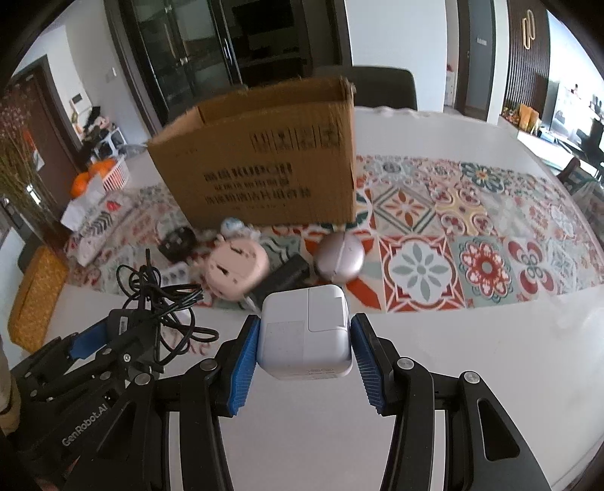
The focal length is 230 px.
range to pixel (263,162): 0.208 meters
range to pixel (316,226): 0.288 meters
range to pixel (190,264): 0.286 meters
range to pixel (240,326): 0.226 meters
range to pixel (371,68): 0.571 meters
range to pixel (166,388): 0.064 meters
